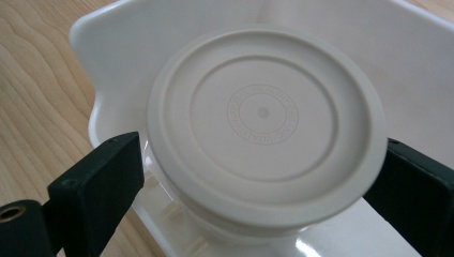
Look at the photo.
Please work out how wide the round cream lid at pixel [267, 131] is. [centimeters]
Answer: ~7.6 cm
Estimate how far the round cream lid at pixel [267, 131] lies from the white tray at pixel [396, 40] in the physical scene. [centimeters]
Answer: ~9.2 cm
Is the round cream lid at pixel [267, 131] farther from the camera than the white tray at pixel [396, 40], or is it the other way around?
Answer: the white tray
